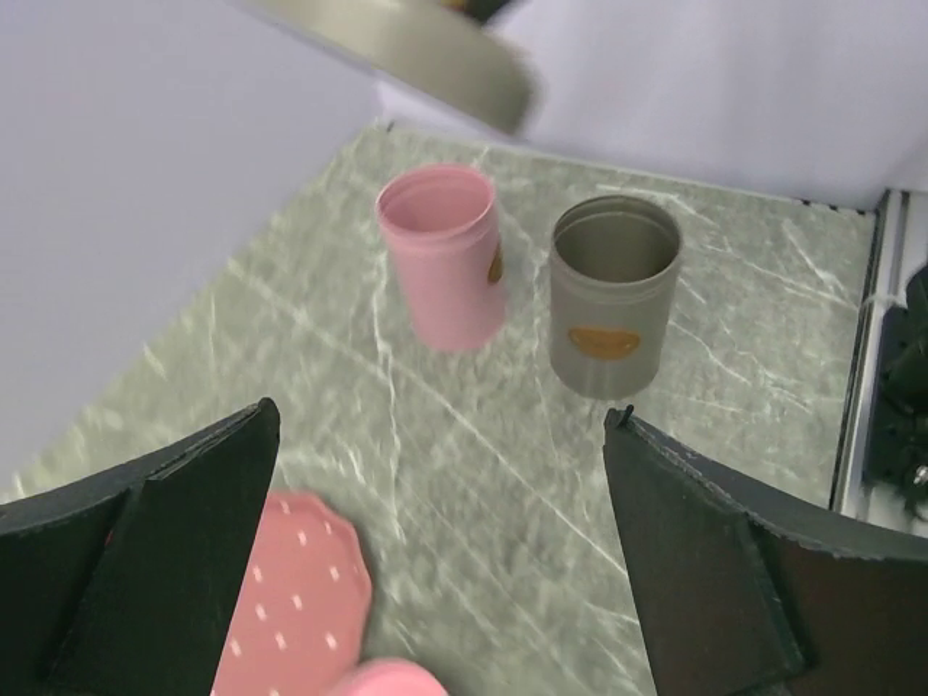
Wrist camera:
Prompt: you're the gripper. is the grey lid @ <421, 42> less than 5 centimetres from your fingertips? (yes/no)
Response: No.

